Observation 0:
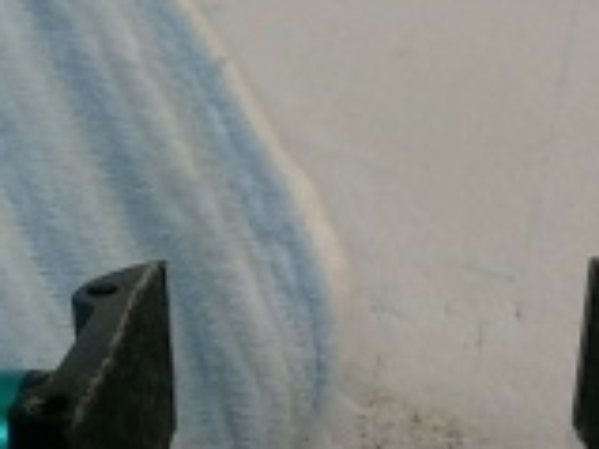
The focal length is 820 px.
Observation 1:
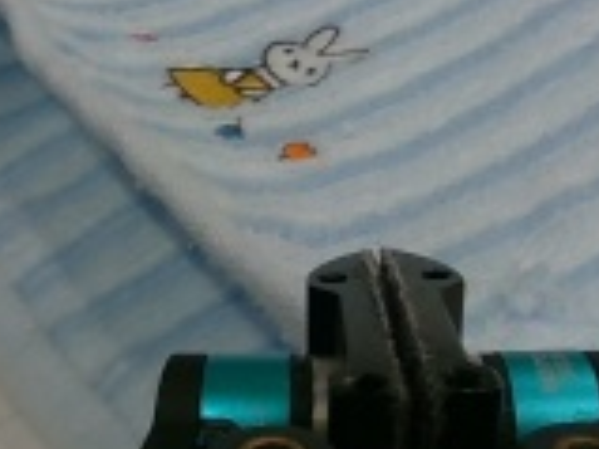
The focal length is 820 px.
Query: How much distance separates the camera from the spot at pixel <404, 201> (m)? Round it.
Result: ~0.21 m
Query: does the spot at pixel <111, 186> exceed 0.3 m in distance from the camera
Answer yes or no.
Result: No
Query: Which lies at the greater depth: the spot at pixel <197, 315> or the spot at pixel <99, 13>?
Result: The spot at pixel <99, 13>
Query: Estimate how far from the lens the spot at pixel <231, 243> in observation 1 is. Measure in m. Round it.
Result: ~0.19 m
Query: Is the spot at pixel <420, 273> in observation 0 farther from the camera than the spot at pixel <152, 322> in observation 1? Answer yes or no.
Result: No
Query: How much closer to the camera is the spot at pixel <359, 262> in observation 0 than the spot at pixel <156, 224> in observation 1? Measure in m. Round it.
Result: 0.04 m
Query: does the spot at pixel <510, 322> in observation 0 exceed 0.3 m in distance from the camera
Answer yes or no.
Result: No
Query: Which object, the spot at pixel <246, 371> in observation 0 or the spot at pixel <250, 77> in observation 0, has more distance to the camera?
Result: The spot at pixel <250, 77> in observation 0
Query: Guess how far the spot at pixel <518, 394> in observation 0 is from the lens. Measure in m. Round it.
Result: ~0.15 m
